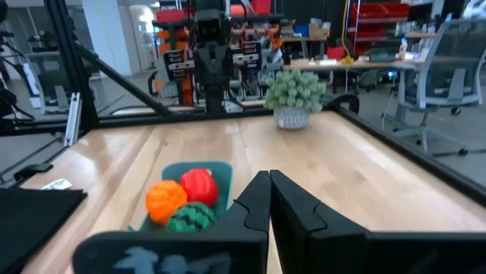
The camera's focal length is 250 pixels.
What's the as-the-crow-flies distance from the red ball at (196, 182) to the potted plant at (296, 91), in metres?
roughly 0.342 metres
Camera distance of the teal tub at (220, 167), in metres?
roughly 0.358 metres
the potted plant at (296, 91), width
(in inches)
roughly 5.2 inches
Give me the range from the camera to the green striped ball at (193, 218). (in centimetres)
roughly 25.7 centimetres
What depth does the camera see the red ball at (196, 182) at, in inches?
roughly 13.0 inches
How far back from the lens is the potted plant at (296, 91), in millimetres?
roughly 566 millimetres
